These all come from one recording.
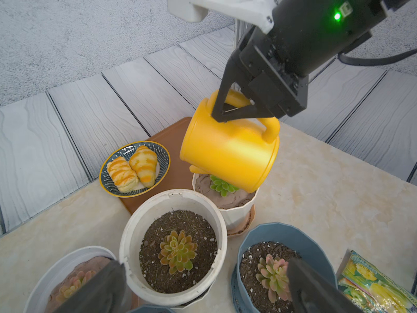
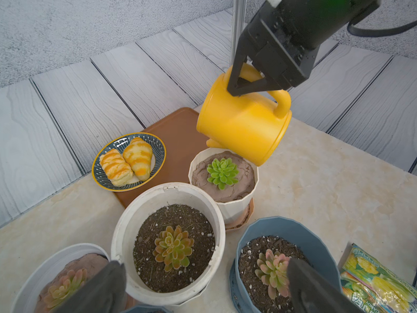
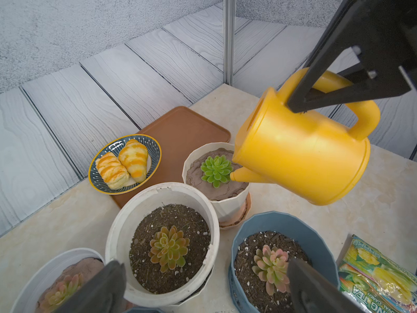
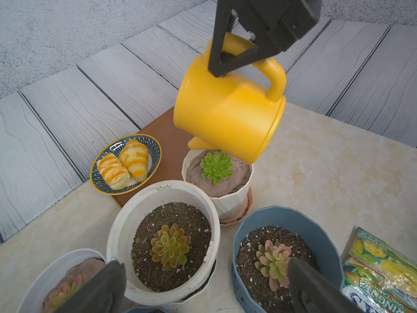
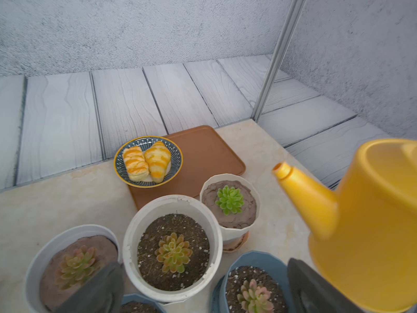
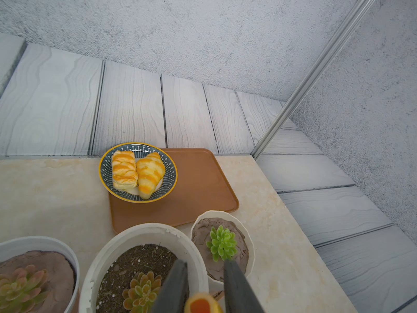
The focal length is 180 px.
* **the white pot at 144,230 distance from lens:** 27 cm
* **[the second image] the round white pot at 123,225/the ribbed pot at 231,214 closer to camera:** the round white pot
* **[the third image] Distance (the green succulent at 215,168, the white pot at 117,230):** 19 cm
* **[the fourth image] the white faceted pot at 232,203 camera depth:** 32 cm
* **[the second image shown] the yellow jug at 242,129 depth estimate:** 25 cm
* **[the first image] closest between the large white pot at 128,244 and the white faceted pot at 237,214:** the large white pot
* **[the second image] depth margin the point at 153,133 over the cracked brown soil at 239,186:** 23 cm
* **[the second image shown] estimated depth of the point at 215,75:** 71 cm
